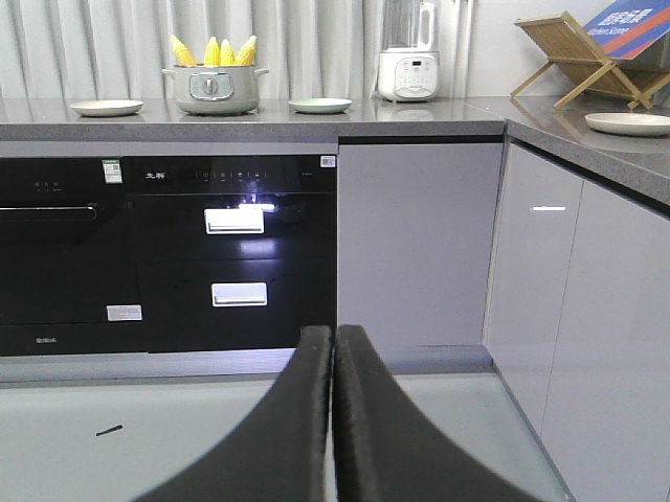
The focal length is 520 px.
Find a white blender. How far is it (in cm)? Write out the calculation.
Position in the image: (410, 54)
Opposite edges: (382, 50), (438, 50)
Apparent size = 438 - 382 = 56 px
Real size ≈ 18.8 cm
Depth = focal length × real size / apparent size = 520 × 18.8 / 56 = 174.6 cm
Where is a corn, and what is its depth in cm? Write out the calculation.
Position in the image: (184, 56)
Opposite edges: (170, 37), (189, 65)
Apparent size = √((189 - 170)² + (65 - 37)²) = 34 px
Real size ≈ 9.7 cm
Depth = focal length × real size / apparent size = 520 × 9.7 / 34 = 148.4 cm
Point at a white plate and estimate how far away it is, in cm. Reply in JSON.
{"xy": [103, 107], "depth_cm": 154.2}
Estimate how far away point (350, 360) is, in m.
0.099
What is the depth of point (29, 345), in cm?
160.8
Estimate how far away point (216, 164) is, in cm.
143.6
